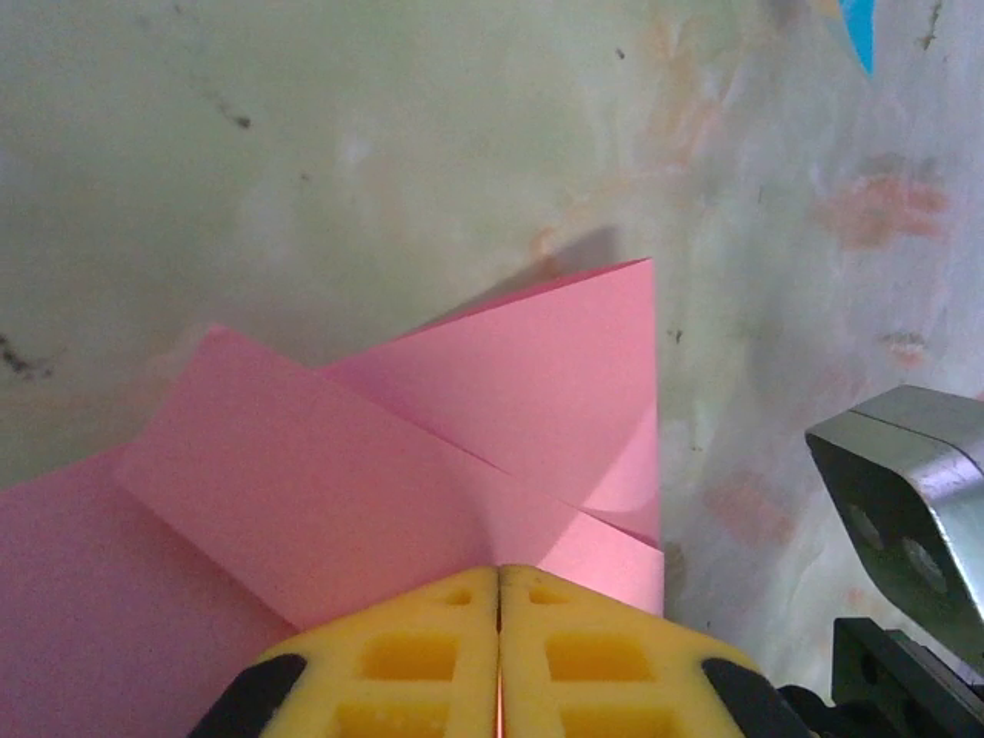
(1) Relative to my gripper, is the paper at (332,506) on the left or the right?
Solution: Left, no doubt.
